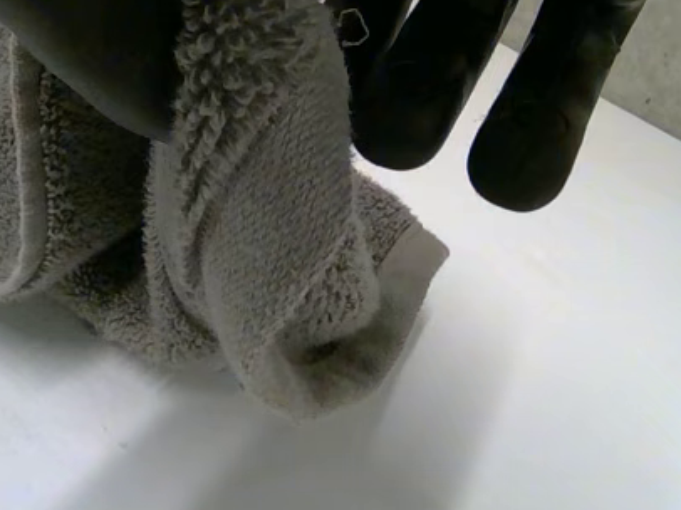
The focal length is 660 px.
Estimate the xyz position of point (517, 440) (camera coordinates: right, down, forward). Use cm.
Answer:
(6.5, 6.8, 25.2)

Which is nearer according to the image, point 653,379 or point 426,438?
point 426,438

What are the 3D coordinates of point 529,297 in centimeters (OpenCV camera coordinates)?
(9.1, 2.0, 32.5)

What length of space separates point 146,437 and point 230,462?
26 millimetres

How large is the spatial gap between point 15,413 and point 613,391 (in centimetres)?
23.7

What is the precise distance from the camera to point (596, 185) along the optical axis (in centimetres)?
47.3

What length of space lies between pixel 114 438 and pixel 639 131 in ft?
1.86

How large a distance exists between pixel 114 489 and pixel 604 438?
18.8 cm

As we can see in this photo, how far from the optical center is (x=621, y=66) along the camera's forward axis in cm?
63.9

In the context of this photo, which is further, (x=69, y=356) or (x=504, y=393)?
(x=504, y=393)

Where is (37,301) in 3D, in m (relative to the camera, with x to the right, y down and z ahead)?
(-0.098, 0.015, 0.211)

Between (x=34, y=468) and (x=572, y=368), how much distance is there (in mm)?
219

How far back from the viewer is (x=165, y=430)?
198 mm

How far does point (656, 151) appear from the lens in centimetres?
58.6

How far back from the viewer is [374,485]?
214 millimetres

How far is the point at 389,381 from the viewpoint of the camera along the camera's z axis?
248 millimetres

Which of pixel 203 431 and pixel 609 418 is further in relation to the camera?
pixel 609 418

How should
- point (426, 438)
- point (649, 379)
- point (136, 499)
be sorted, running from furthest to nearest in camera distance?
point (649, 379) > point (426, 438) > point (136, 499)

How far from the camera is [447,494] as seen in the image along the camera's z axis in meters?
0.22

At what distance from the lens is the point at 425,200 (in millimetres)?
363

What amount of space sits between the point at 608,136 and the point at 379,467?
447 millimetres

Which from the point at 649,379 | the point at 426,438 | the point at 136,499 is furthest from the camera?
the point at 649,379

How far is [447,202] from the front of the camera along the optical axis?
0.37 metres
